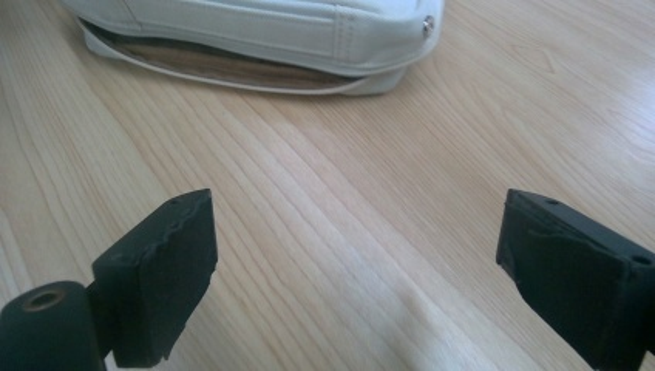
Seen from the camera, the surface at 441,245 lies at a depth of 6.2 in.
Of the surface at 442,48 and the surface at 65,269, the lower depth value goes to the surface at 65,269.
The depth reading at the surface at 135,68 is 8.2 in.
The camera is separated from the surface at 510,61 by 8.5 in.
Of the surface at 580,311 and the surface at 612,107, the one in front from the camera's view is the surface at 580,311.
